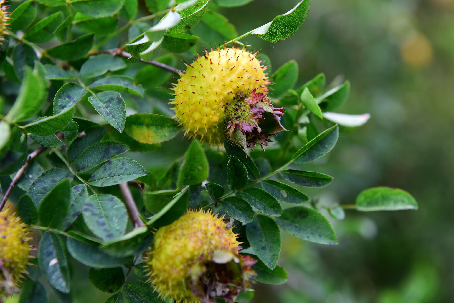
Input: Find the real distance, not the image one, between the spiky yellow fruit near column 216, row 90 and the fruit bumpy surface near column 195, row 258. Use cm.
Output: Approximately 5.7 cm.
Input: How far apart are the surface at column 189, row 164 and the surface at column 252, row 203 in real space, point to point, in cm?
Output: Approximately 3.1 cm.
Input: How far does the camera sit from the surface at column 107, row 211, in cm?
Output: Approximately 14.4 cm.
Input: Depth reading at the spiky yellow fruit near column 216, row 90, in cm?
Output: Approximately 15.7 cm.
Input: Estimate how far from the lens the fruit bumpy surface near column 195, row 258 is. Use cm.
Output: Approximately 14.2 cm.
